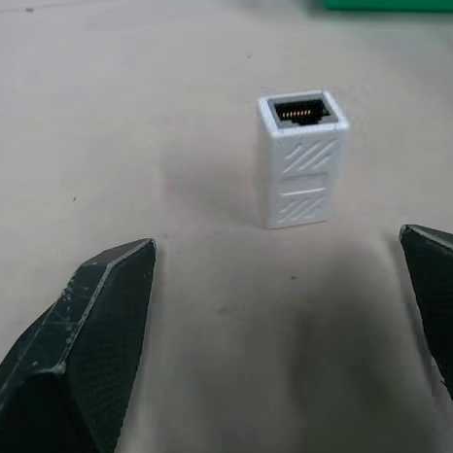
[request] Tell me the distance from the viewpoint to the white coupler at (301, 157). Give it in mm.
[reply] 97
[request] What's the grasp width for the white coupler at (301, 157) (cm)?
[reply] 1.9
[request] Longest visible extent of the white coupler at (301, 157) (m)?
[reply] 0.037
